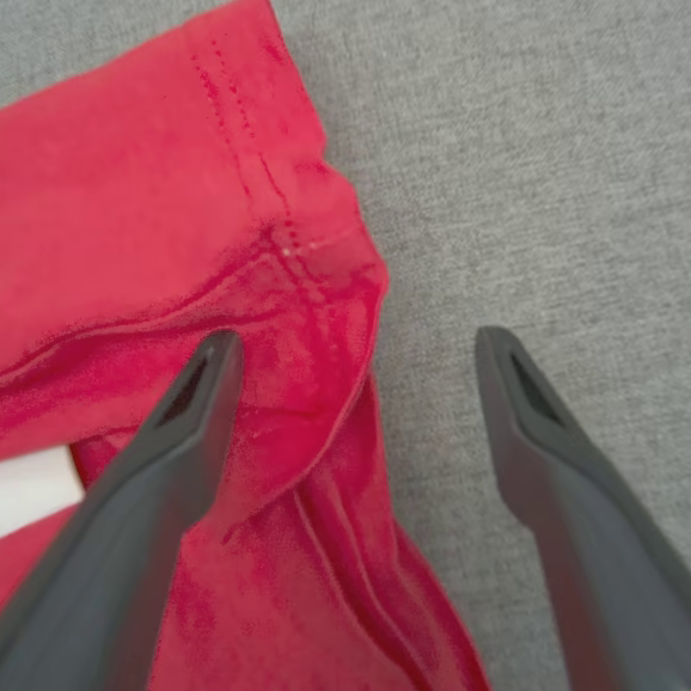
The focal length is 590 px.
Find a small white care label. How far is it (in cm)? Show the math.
Pixel: (23, 488)
Edge pixels: (5, 460), (27, 523)
Apparent size = √((27 - 5)² + (523 - 460)²) = 67 px
True size ≈ 1.4 cm
Distance = focal length × true size / apparent size = 590 × 1.4 / 67 = 12.3 cm
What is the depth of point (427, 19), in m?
0.132
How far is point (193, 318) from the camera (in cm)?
10.6
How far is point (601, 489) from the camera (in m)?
0.071
